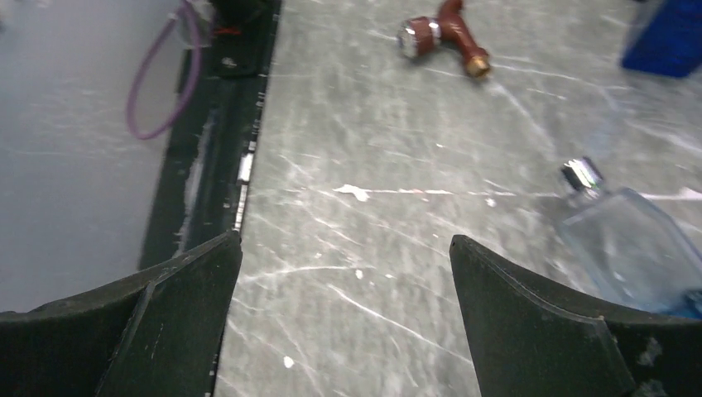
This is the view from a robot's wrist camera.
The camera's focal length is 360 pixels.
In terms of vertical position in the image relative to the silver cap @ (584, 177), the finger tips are further down.
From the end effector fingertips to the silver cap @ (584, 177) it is 21.0cm.
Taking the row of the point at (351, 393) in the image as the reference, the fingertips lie above it.
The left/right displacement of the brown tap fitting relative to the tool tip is 7.5cm to the right.
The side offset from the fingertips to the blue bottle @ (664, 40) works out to 27.1cm to the right.
